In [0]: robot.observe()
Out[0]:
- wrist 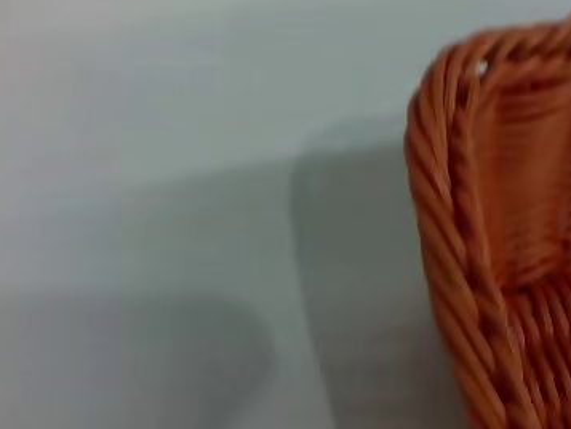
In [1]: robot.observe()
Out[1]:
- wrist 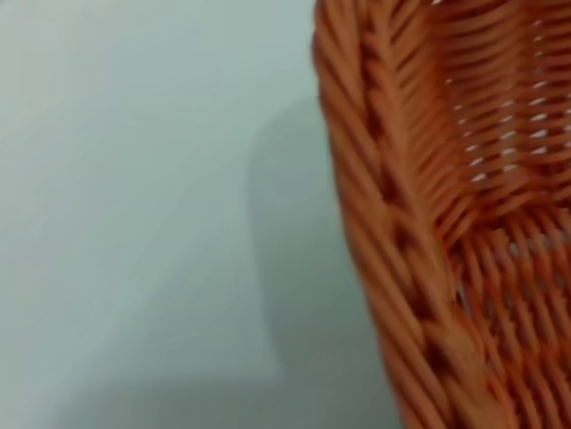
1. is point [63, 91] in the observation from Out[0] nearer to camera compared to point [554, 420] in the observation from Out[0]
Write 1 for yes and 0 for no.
0
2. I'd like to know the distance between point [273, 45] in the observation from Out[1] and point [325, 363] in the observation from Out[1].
I'd say 13.2 cm.
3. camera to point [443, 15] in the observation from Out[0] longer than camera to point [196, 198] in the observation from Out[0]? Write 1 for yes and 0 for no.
1
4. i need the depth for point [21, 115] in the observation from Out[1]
That's 39.5 cm.
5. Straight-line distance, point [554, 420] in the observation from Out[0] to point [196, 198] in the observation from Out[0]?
Close to 14.8 cm.
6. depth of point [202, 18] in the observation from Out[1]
That's 40.1 cm.
